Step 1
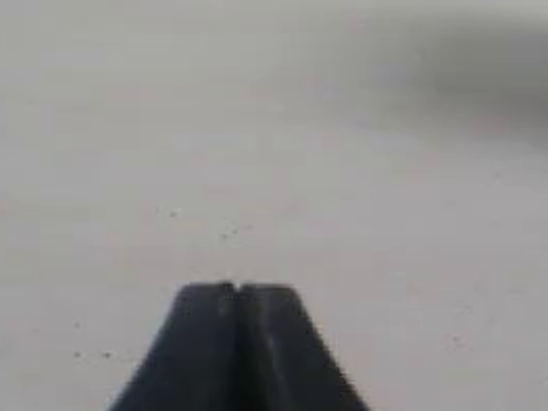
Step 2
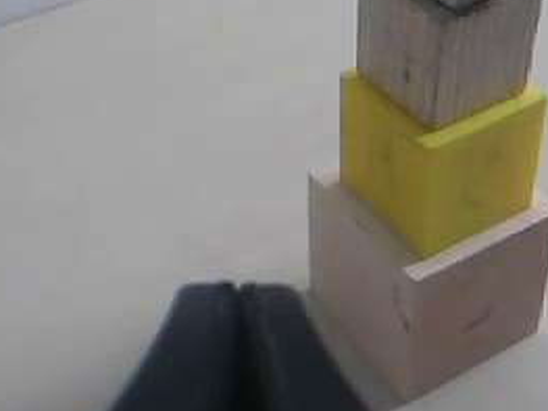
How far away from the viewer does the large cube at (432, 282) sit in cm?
39.5
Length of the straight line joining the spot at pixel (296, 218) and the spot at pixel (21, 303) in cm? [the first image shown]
10.6
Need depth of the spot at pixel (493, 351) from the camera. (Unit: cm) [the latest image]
45.3
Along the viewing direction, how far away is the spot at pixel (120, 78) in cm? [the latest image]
60.3
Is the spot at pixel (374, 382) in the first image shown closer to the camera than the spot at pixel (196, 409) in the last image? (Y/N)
N
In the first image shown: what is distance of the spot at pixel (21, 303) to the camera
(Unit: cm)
35.4
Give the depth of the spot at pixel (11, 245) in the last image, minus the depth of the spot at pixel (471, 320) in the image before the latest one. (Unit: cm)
14.7
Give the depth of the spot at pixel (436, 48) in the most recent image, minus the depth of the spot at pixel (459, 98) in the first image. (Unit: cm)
-11.4
